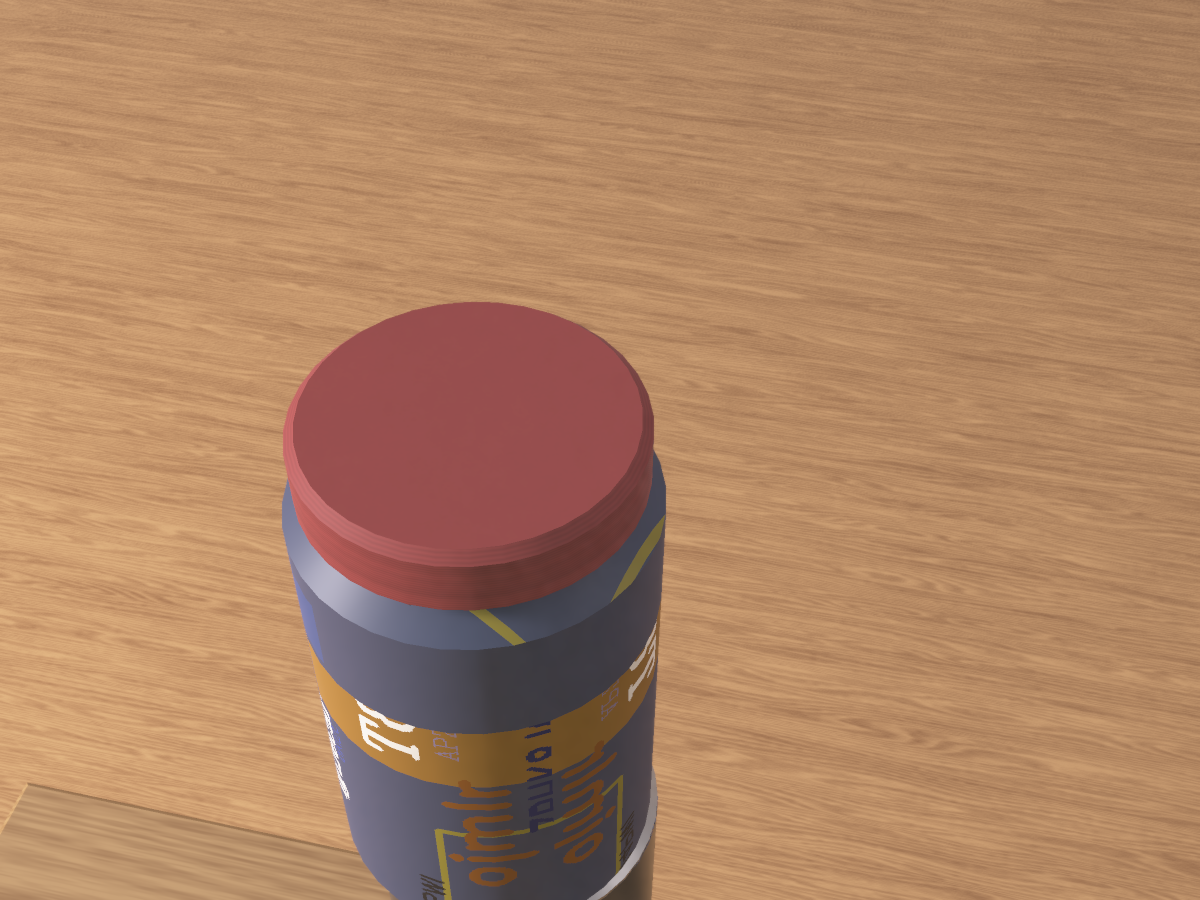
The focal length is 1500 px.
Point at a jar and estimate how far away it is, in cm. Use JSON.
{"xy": [481, 596], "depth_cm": 24.1}
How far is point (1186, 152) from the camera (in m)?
1.997
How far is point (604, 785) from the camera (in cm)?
29.4
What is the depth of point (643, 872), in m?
0.350
